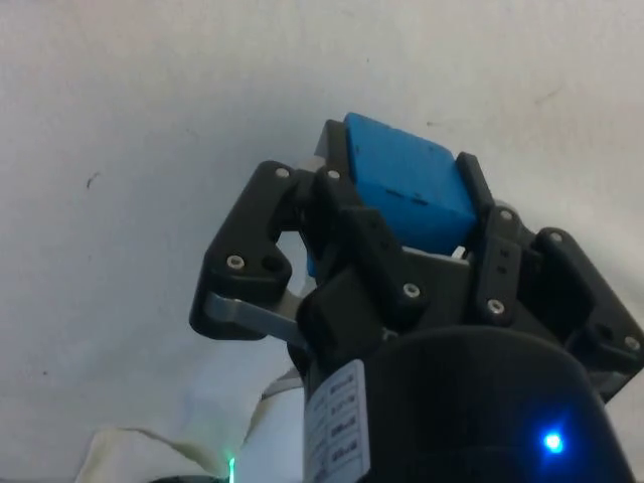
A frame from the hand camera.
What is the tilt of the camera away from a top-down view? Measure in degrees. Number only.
39
